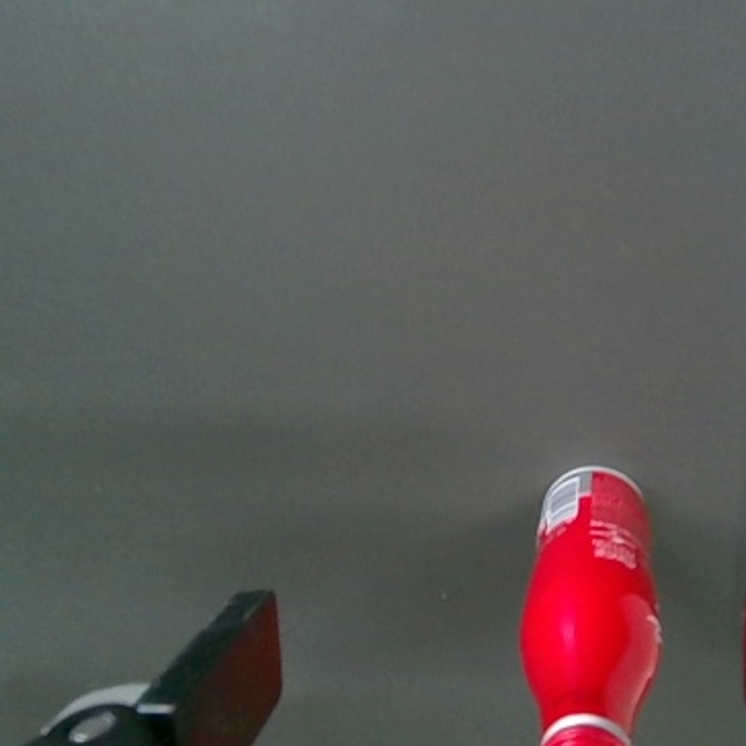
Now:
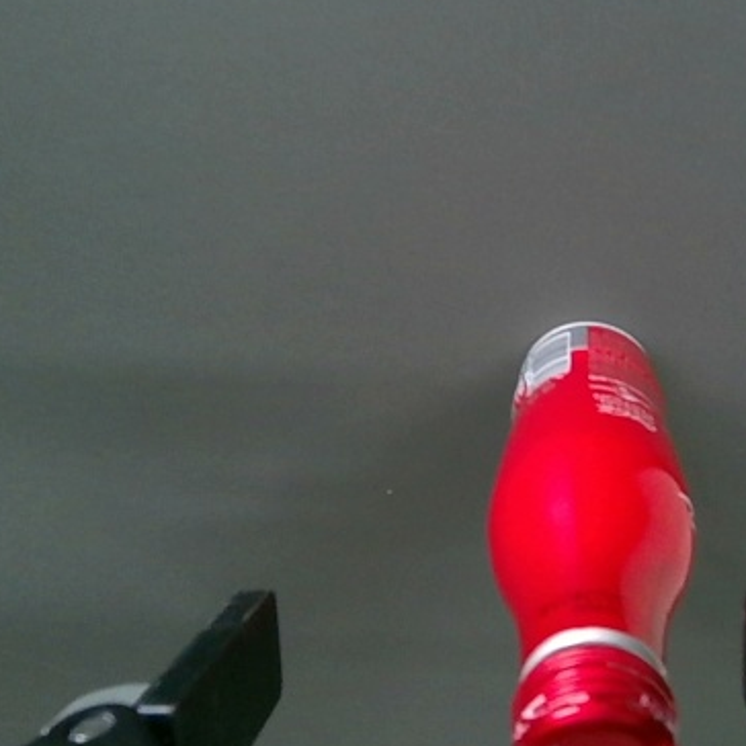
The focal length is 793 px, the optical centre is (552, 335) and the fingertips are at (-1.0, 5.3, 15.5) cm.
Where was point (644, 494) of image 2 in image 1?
[624, 616]
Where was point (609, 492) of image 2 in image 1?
[599, 617]
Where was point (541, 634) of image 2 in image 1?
[553, 717]
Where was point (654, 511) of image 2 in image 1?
[631, 629]
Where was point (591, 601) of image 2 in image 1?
[585, 696]
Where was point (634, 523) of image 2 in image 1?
[615, 640]
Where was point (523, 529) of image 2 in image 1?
[541, 645]
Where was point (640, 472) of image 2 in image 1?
[622, 597]
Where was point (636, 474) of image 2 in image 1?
[619, 599]
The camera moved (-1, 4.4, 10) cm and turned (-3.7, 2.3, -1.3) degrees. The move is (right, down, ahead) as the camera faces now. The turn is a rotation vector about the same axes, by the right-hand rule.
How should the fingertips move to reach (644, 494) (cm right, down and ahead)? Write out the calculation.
Same point in image 1: (624, 616)
Lens distortion: small
With the camera's turn undone = (624, 616) rotated by (3.7, -2.3, 1.3) degrees = (585, 560)
Disparity in y = 560 − 494 = 66 px
Pixels from centre = 560 − 335 = 225 px
Depth = (focal length × move down − pixels from centre × move ahead) ÷ disparity = (793 × 4.4 − 225 × 10) ÷ 66 = (3489.2 − 2250) ÷ 66 = 1239.2 ÷ 66 = 18.8 cm
Right of the camera = (x − centre x) × depth ÷ focal length = (644 − 552) × 18.8 ÷ 793 = 2.2 cm
Down from the camera = (y − centre y) × depth ÷ focal length = (494 − 335) × 18.8 ÷ 793 = 3.8 cm
From the fingertips = (right, down, depth) − fingertips = (2.2, 3.8, 18.8) − (-1.0, 5.3, 15.5) = (3.2, -1.5, 3.3) cm
Between the fingers? no
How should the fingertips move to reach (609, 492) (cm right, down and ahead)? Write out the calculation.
Same point in image 1: (599, 617)
Lens distortion: small
With the camera's turn undone = (599, 617) rotated by (3.7, -2.3, 1.3) degrees = (561, 561)
Disparity in y = 561 − 492 = 69 px
Pixels from centre = 561 − 335 = 226 px
Depth = (focal length × move down − pixels from centre × move ahead) ÷ disparity = (793 × 4.4 − 226 × 10) ÷ 69 = (3489.2 − 2260) ÷ 69 = 1229.2 ÷ 69 = 17.8 cm
Right of the camera = (x − centre x) × depth ÷ focal length = (609 − 552) × 17.8 ÷ 793 = 1.3 cm
Down from the camera = (y − centre y) × depth ÷ focal length = (492 − 335) × 17.8 ÷ 793 = 3.5 cm
From the fingertips = (right, down, depth) − fingertips = (1.3, 3.5, 17.8) − (-1.0, 5.3, 15.5) = (2.3, -1.8, 2.3) cm
Between the fingers? no
